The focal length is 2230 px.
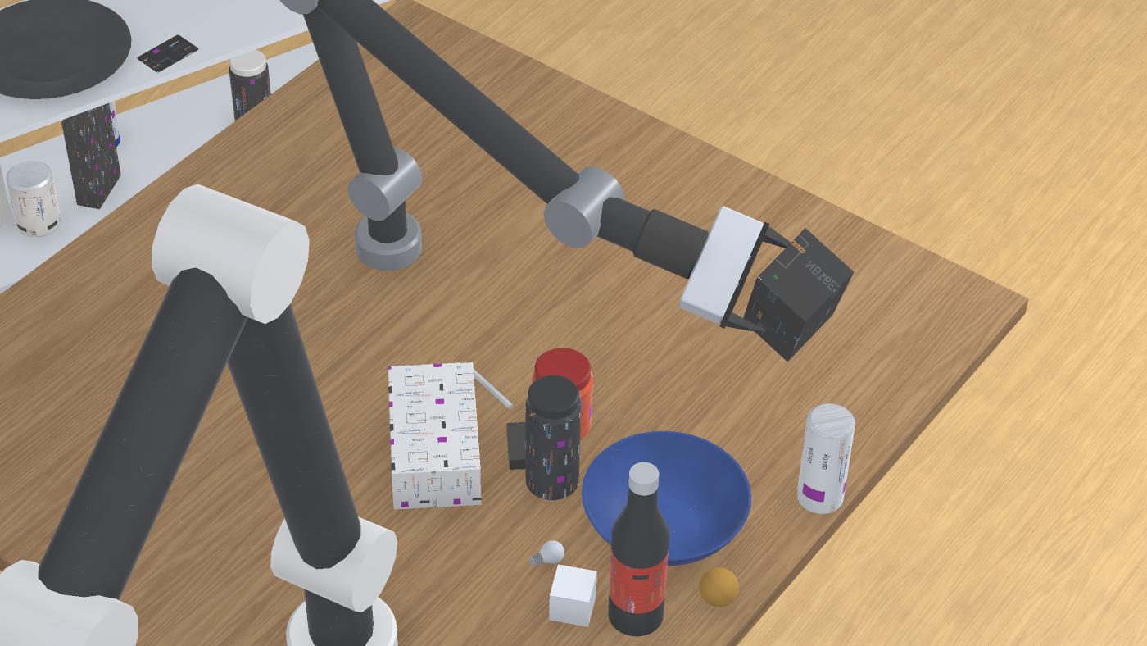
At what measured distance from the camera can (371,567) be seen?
223.9cm

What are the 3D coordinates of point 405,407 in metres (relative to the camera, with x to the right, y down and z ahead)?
(-0.192, 0.097, 2.543)

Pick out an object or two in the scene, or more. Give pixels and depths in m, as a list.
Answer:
- cube [573, 595]: 2.380 m
- bowl [686, 491]: 2.533 m

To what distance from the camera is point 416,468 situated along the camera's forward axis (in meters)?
2.48

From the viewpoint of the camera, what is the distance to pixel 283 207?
9.420ft

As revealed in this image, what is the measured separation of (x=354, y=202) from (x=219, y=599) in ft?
1.84

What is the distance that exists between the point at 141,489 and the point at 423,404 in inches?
31.41

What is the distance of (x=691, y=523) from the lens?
8.216 feet

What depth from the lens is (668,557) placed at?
8.095 feet

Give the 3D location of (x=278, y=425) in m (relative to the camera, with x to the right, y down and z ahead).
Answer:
(-0.265, 0.092, 2.000)

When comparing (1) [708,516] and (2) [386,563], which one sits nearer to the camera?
(2) [386,563]

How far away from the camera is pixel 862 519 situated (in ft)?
10.90

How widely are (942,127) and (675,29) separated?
21.30 inches

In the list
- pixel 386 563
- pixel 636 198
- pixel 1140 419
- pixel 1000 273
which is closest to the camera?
pixel 386 563

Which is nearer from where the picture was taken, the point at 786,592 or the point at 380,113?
the point at 380,113

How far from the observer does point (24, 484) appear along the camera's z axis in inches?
99.77

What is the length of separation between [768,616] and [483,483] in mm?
786

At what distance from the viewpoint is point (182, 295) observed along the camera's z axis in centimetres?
180.2
